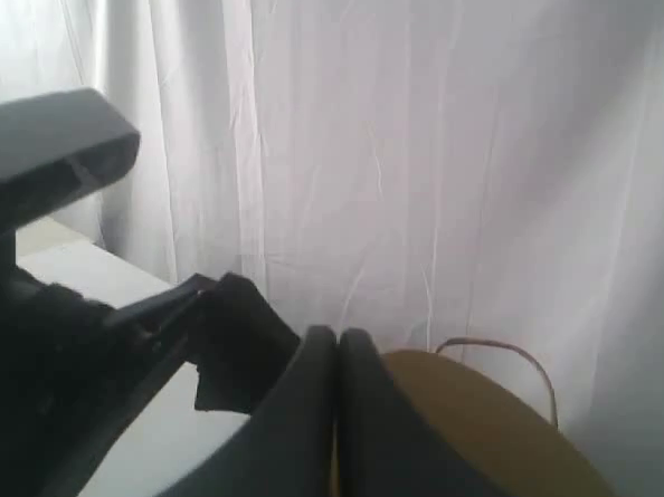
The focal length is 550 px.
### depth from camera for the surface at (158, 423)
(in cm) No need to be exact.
68 cm

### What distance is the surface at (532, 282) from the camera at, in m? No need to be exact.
0.63 m

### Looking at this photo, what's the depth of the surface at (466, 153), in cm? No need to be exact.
63 cm

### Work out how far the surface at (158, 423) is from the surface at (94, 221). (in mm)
754 mm

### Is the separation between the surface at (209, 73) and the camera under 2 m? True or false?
true

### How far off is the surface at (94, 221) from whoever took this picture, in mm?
1292 mm

